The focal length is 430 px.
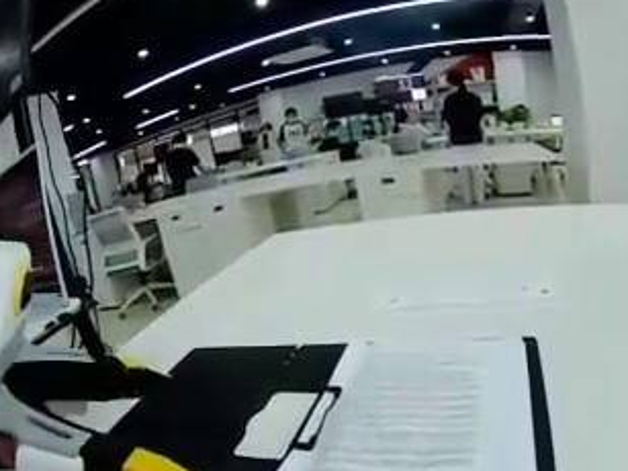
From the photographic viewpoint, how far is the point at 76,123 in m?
5.468

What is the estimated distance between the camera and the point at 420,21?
5.740m

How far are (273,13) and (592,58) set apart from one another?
3.718m

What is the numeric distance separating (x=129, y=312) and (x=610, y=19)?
4038mm

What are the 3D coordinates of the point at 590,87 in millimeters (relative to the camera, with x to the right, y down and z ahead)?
(1659, -1029, 2206)

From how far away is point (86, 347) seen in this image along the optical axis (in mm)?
742

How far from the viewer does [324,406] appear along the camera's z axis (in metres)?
0.406

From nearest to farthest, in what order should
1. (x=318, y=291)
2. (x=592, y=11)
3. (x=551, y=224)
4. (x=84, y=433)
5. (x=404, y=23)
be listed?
(x=84, y=433)
(x=318, y=291)
(x=551, y=224)
(x=592, y=11)
(x=404, y=23)

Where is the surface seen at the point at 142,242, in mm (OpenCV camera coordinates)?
(-1311, 10, 3132)

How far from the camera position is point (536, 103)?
229.31 inches

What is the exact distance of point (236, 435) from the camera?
403 mm

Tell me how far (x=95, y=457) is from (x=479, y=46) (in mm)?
7003

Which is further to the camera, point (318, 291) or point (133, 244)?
point (133, 244)

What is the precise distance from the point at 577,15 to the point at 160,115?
554.4 centimetres

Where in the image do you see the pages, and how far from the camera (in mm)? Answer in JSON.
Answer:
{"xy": [414, 447], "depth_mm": 313}

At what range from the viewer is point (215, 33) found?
16.062 feet

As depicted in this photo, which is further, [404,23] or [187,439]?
[404,23]

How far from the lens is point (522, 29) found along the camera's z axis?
18.183ft
